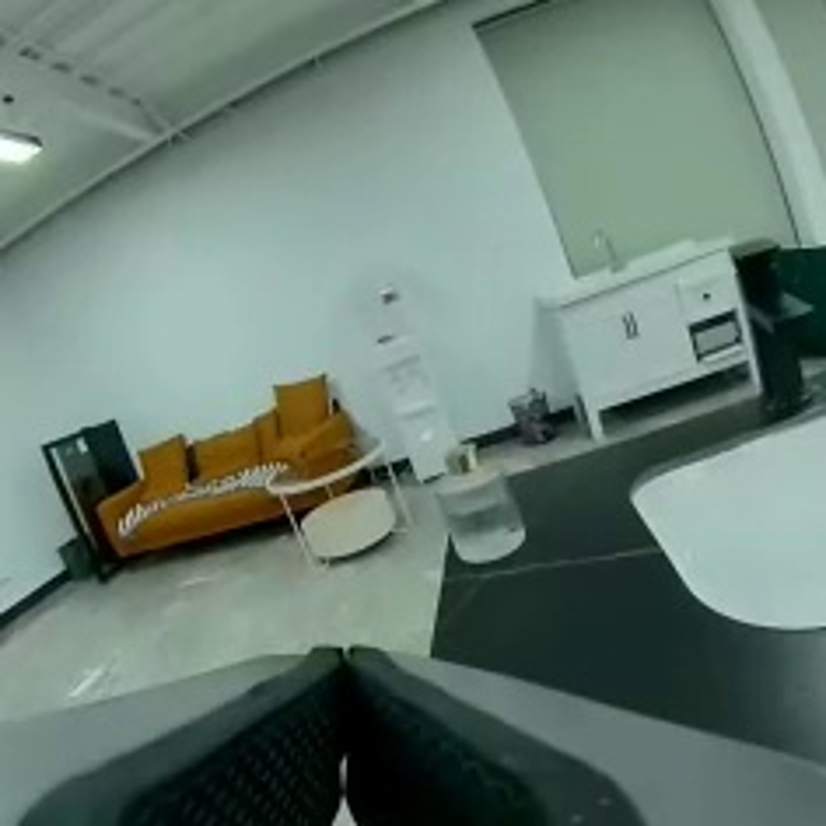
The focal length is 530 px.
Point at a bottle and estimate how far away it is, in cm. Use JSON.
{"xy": [477, 512], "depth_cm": 45.6}
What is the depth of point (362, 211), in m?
3.241
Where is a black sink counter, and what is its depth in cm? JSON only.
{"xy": [600, 617], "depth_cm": 35.0}
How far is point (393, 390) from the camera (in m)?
3.144
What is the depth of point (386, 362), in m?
3.125
